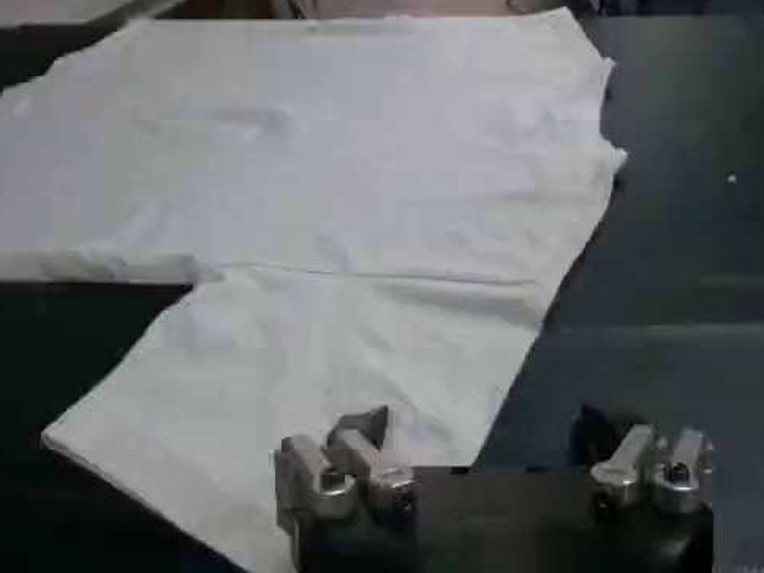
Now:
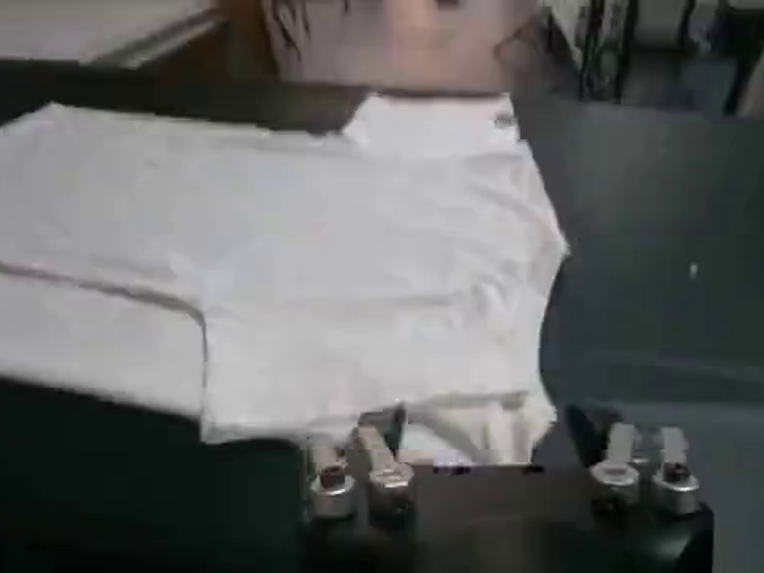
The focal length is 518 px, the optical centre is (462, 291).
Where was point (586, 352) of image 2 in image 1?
[612, 274]
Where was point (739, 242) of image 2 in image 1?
out of view
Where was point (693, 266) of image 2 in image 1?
[731, 177]
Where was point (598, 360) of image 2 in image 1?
[627, 282]
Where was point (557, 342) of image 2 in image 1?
[579, 266]
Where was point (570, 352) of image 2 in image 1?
[594, 275]
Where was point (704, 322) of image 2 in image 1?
[752, 235]
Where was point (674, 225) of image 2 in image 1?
[712, 136]
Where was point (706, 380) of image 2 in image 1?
[756, 298]
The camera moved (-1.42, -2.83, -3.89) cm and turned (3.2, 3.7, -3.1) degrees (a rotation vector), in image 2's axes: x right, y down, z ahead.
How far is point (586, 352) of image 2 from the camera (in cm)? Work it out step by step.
In image 1: (612, 274)
Lens distortion: small
Corrected for the turn = (612, 274) rotated by (-3.2, -3.7, 3.1) degrees = (576, 310)
Disparity in y = 310 - 352 = -42 px
Pixels from centre = 310 - 291 = 19 px
Depth = (focal length * move down - pixels from centre * move ahead) / disparity = (518 * (-2.83) - 19 * (-3.89)) / (-42) = (-1465.94 - (-73.91)) / (-42) = -1392.03 / (-42) = 33.1 cm
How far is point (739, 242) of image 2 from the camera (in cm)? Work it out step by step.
In image 1: out of view, so can't triangulate
Depth: about 42.2 cm
